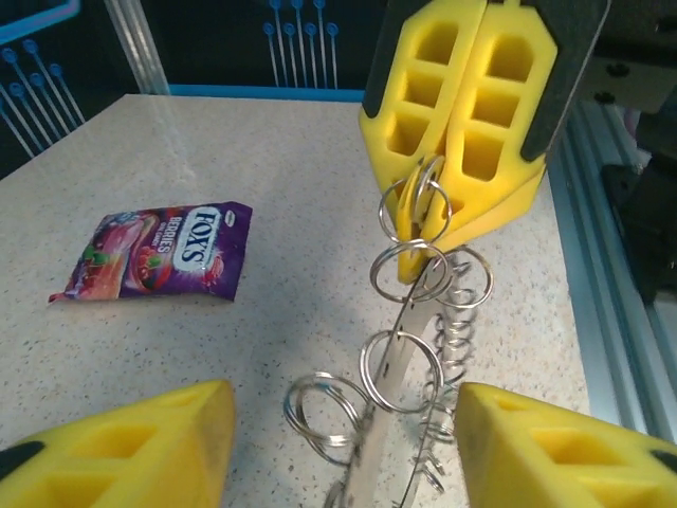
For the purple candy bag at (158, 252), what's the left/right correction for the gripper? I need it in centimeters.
17.3 left

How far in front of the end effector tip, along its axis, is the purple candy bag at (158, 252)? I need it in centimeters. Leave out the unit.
26.7

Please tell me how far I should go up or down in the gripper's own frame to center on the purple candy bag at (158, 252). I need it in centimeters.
9.8 down

